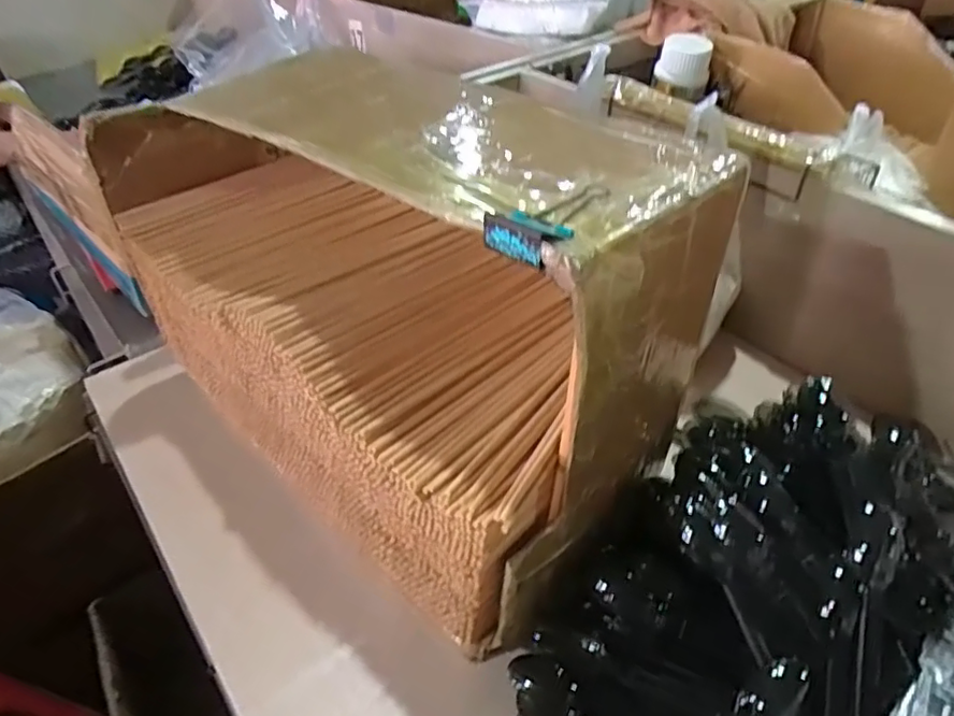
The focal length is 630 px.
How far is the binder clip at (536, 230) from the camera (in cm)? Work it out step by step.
Edges: (483, 225), (609, 194)
True span ~ 6.9 cm
Apparent span = sqrt((609 - 483)**2 + (225 - 194)**2) = 130 px
Depth = focal length * true span / apparent span = 630 * 6.9 / 130 = 33.4 cm
